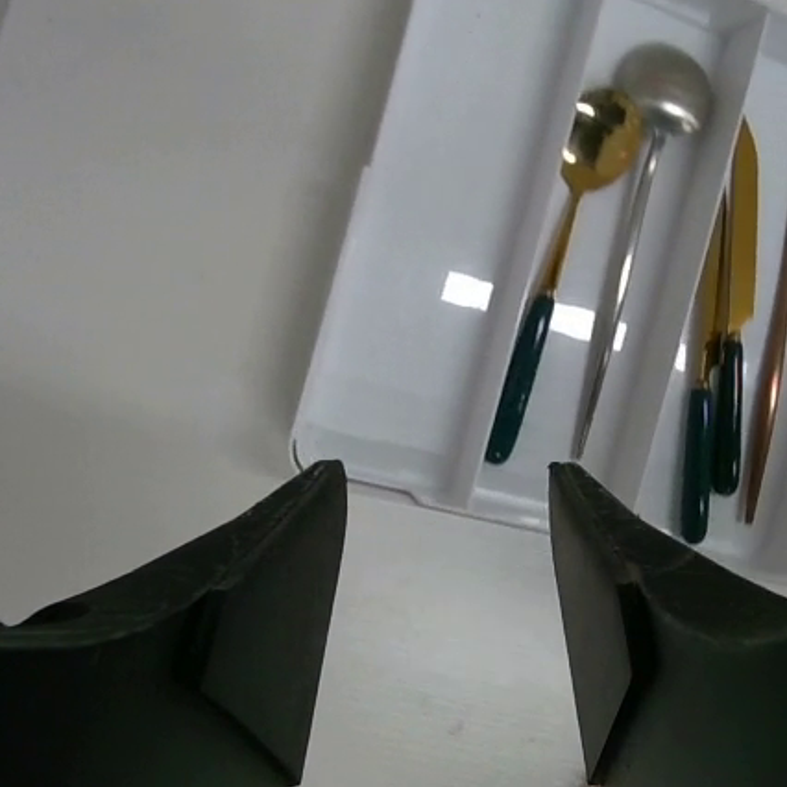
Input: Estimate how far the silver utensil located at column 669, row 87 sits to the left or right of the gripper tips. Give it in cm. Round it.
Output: right: 10 cm
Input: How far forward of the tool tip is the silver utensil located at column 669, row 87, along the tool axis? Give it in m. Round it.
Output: 0.25 m
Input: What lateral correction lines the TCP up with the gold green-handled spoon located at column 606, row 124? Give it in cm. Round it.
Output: right: 7 cm
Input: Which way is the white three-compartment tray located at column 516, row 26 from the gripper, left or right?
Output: right
